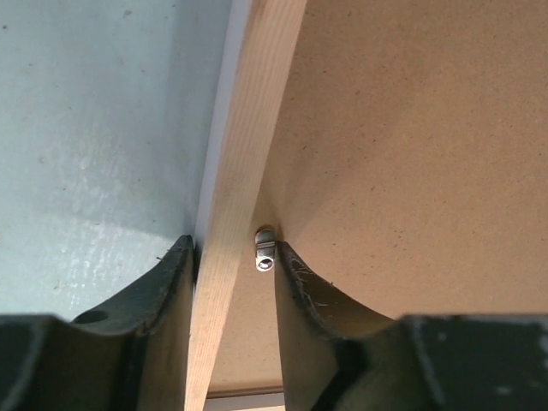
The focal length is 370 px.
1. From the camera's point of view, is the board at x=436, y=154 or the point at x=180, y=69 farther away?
the board at x=436, y=154
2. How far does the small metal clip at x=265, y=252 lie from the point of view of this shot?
15.7 centimeters
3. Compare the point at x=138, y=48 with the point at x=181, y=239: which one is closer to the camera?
the point at x=138, y=48
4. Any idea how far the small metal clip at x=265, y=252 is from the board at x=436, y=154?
8.1 centimeters
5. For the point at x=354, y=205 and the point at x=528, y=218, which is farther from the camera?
the point at x=528, y=218
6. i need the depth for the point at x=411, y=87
13.6 centimeters
